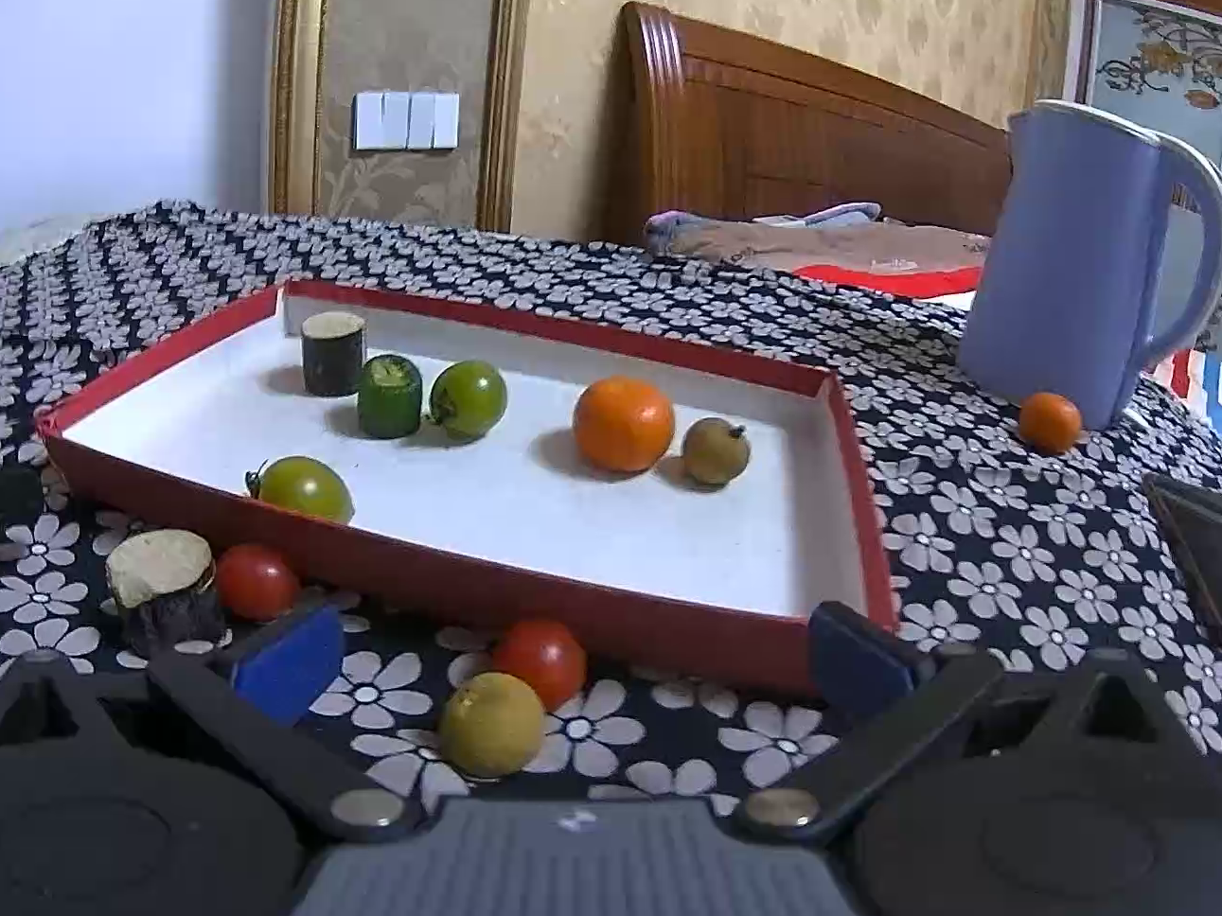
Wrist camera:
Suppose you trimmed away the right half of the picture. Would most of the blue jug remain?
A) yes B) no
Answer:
B)
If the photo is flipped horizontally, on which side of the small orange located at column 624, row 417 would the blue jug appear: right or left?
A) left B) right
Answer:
A)
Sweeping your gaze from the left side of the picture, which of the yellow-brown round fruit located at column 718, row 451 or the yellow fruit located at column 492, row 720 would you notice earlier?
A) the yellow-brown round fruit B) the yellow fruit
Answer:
B)
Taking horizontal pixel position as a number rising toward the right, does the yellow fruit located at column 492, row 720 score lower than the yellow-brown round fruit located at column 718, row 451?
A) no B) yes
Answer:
B)
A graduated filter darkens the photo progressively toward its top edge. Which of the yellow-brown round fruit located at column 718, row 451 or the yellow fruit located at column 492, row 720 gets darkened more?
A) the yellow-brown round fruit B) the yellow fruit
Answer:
A)
